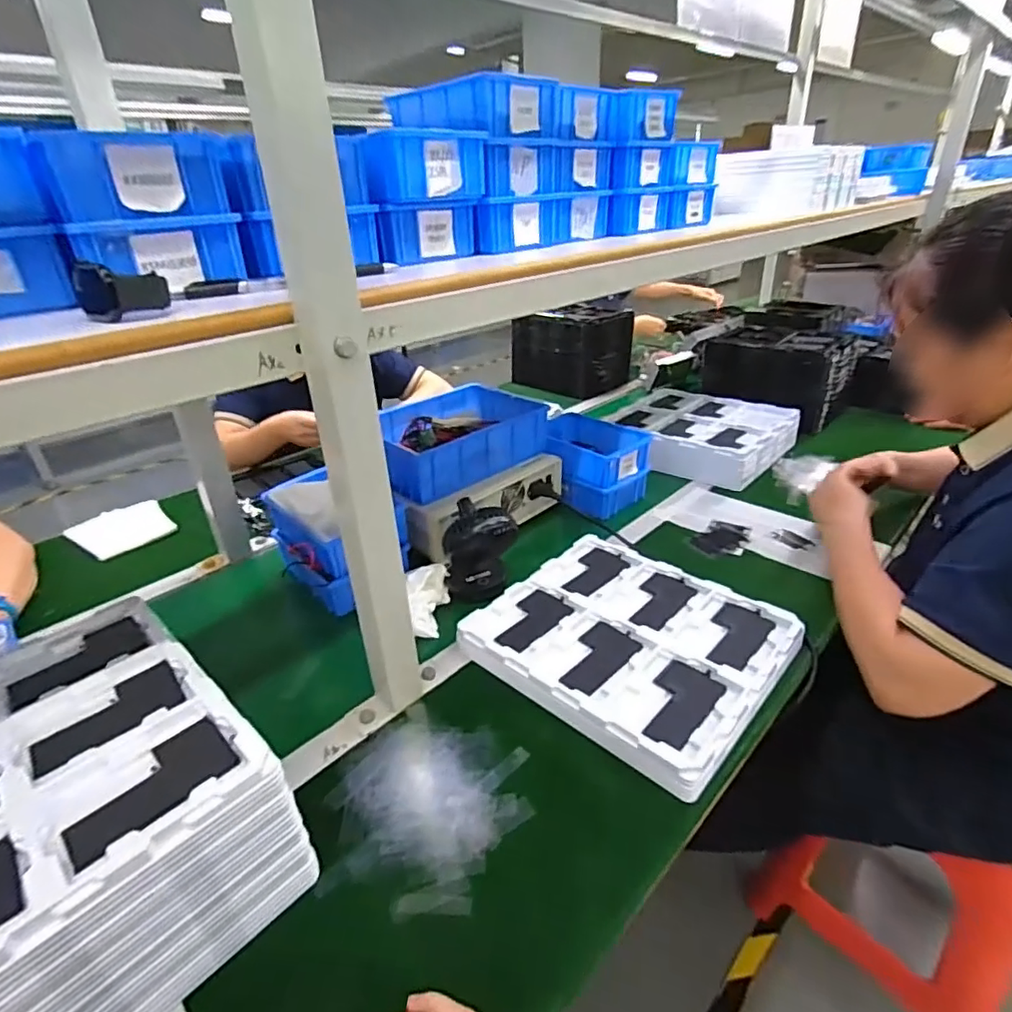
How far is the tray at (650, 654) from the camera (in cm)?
68.4
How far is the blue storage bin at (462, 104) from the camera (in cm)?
72.0
